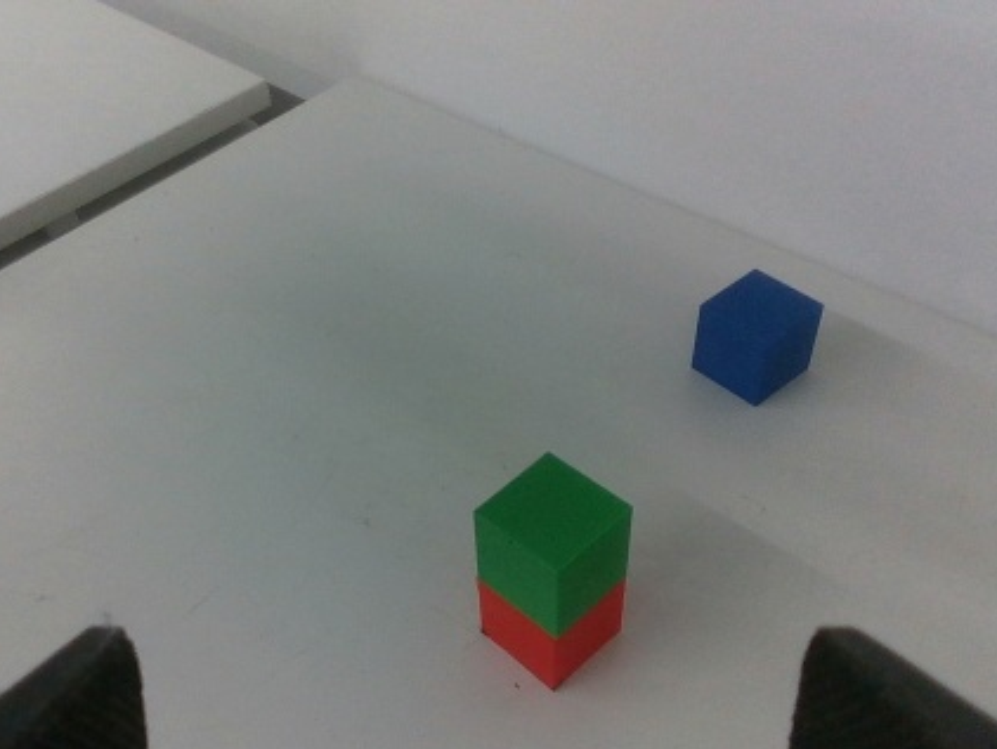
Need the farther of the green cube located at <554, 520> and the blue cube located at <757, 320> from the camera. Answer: The blue cube is the farther one.
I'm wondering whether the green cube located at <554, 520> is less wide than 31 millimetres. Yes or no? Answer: no
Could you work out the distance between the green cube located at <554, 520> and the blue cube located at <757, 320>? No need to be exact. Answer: Somewhere around 9 inches.
